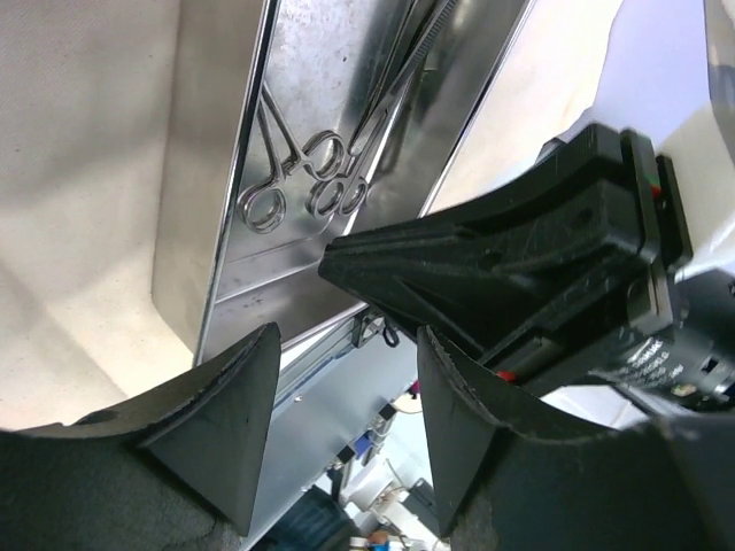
Pixel (485,383) is how far from pixel (494,526) in millimetres? Format: JSON
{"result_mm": 31}

From pixel (244,417), how far is pixel (35,168) in millimetres? Format: JSON
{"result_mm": 100}

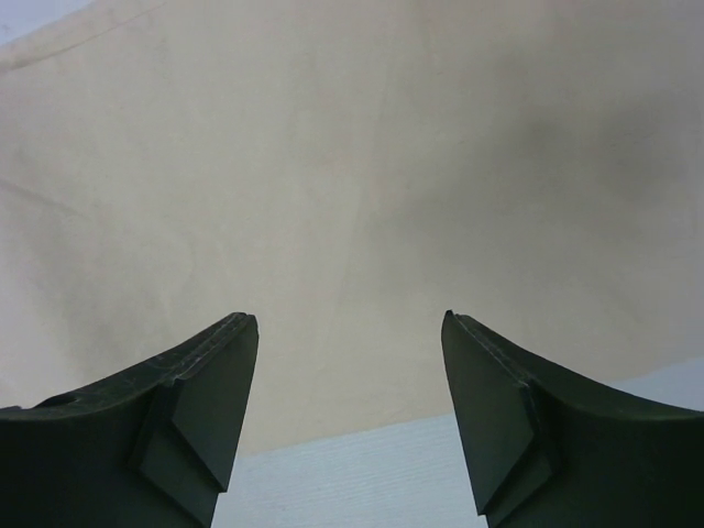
Pixel (262,321) is how far from pixel (191,509) in millimetres? Format: JSON
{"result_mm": 200}

From pixel (307,306), how far is pixel (463,103) in millimetres? Format: JSON
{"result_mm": 151}

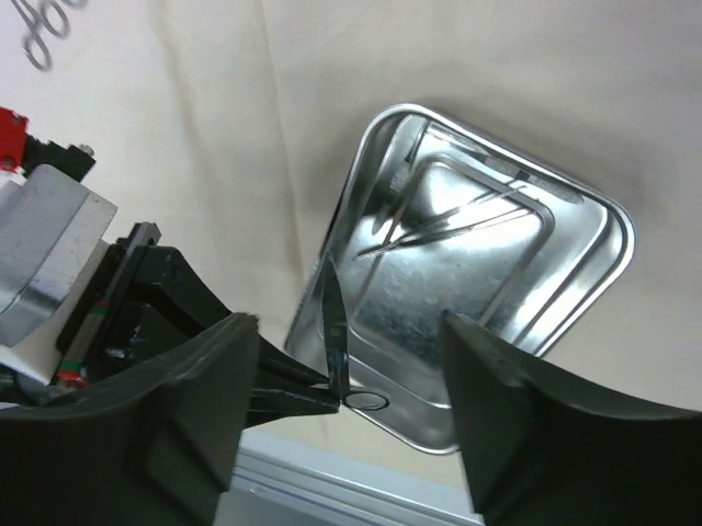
Pixel (383,306) is how far from pixel (221,439) in millimetres? Format: JSON
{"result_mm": 250}

From pixel (192,216), how far is pixel (585,370) in millimetres? Format: JSON
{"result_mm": 340}

